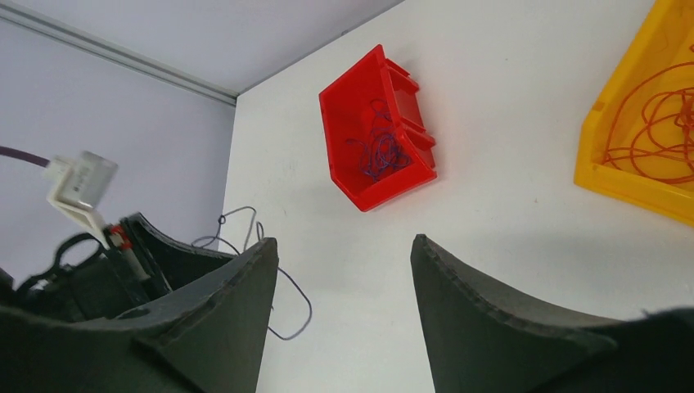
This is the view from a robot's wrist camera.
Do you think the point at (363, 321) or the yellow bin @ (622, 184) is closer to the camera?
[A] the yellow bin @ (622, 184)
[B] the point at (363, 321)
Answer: [A]
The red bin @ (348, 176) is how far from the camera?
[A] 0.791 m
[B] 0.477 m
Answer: [B]
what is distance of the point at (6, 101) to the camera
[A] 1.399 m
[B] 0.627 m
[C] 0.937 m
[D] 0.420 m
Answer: [B]
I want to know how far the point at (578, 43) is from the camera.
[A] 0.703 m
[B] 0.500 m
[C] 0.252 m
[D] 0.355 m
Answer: [D]
